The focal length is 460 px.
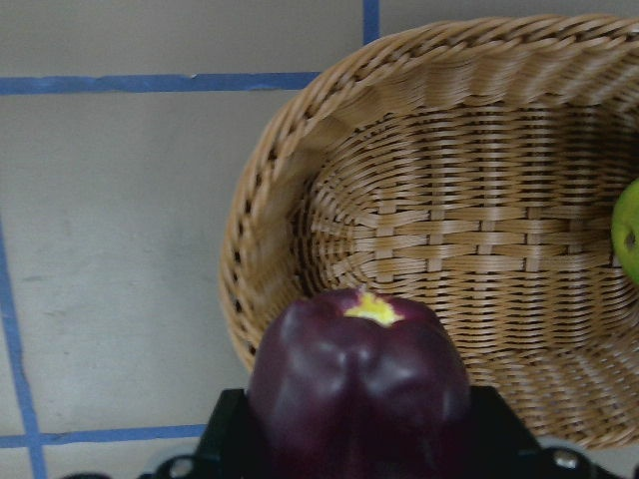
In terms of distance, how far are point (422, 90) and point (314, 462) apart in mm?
198

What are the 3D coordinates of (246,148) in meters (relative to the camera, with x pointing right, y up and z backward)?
(-0.047, 0.057, -0.290)

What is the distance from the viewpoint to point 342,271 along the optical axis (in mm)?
297

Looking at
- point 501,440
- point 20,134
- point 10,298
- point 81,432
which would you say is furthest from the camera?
point 81,432

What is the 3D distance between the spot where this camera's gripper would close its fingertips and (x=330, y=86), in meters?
0.139

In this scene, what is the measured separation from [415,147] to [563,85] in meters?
0.087

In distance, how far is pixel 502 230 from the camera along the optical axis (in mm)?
297

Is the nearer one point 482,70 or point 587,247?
point 482,70

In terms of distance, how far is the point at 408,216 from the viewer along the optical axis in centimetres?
29.0

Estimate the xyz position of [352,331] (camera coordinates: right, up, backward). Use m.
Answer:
(0.009, -0.026, -0.129)

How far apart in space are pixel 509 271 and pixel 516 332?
46mm

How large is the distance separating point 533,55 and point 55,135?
10.69 inches

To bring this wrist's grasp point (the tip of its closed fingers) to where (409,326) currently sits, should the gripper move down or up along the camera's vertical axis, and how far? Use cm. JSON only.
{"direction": "up", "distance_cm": 3.3}

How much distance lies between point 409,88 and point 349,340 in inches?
6.47

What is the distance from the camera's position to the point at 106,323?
1.019 feet

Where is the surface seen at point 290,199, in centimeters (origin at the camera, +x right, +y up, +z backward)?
(-1.8, 2.4, -27.1)

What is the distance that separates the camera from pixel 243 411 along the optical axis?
5.59 inches

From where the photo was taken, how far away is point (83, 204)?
29.1cm

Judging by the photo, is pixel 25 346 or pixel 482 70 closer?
pixel 482 70

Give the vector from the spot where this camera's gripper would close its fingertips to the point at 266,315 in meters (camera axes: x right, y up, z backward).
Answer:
(-0.042, 0.016, -0.094)

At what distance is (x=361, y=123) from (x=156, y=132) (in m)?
0.125

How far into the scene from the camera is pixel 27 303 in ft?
0.996

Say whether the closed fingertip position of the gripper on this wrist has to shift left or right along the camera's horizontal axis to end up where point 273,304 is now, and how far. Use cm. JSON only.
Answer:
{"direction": "left", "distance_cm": 3.9}

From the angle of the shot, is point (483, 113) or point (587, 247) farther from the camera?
point (587, 247)

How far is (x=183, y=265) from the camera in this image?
305 mm

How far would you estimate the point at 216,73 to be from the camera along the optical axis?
0.278 meters

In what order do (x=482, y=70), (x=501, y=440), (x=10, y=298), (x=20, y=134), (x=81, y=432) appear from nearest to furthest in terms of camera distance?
(x=501, y=440), (x=482, y=70), (x=20, y=134), (x=10, y=298), (x=81, y=432)
